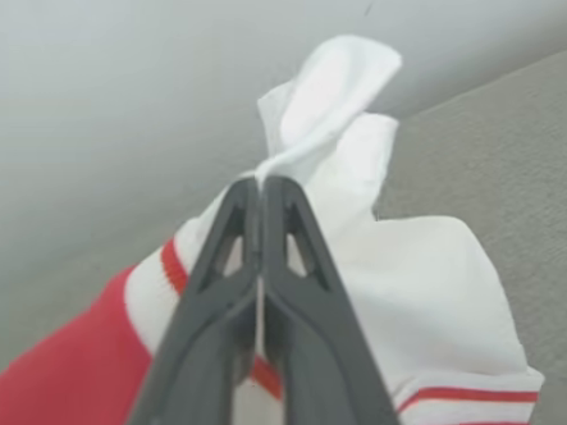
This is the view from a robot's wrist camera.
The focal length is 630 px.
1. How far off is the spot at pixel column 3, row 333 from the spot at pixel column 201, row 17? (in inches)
around 10.1 inches
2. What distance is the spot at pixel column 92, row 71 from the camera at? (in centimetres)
around 44.5 centimetres
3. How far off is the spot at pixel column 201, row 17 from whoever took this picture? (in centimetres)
around 45.2 centimetres
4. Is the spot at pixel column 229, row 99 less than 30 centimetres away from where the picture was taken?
no
